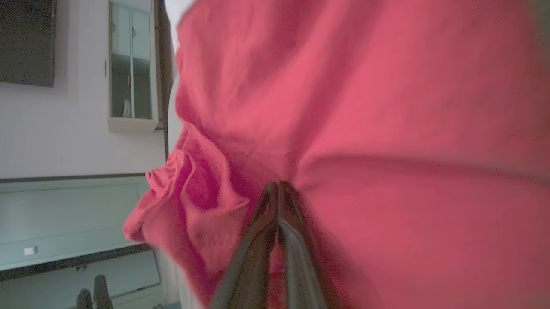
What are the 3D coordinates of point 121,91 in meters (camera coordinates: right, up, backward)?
(-1.279, 0.664, -1.727)

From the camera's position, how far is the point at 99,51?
1821mm

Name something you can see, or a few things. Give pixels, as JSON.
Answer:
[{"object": "red garment", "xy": [365, 107]}]

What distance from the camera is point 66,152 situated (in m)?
1.697

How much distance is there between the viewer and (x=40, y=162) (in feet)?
5.264

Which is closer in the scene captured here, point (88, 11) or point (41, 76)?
point (41, 76)

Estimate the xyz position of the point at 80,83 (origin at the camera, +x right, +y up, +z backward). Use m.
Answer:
(-1.671, 0.758, -1.745)

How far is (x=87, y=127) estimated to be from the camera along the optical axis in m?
1.773

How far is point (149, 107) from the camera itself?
1.833 m

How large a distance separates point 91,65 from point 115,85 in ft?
1.261

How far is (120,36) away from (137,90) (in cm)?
44.0

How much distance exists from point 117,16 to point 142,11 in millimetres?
201

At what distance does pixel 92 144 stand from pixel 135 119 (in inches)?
17.63

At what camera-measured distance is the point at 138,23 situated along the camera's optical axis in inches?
69.12

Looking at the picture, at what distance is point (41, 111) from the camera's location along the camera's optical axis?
160.5cm

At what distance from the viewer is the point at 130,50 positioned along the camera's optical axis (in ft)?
5.708
